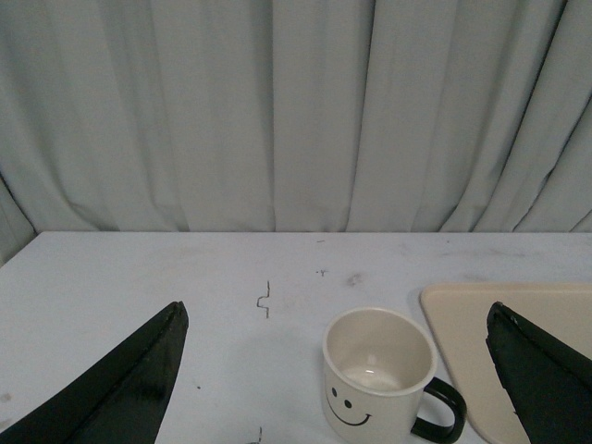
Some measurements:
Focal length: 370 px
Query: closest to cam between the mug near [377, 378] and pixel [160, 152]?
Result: The mug near [377, 378] is in front.
